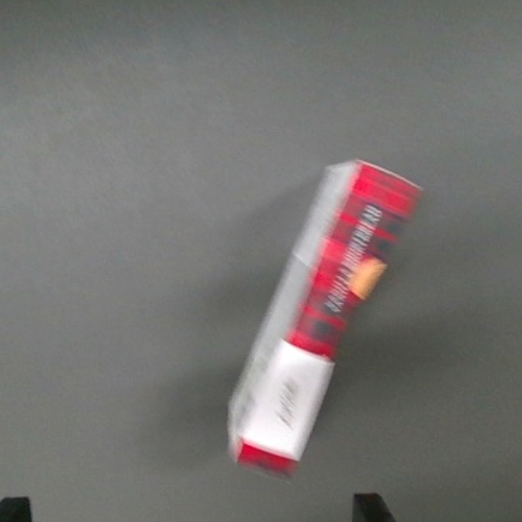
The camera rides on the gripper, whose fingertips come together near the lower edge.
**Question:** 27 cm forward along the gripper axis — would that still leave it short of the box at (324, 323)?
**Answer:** No.

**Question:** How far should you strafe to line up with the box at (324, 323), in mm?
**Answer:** Roughly 74 mm to the right for the box at (324, 323).

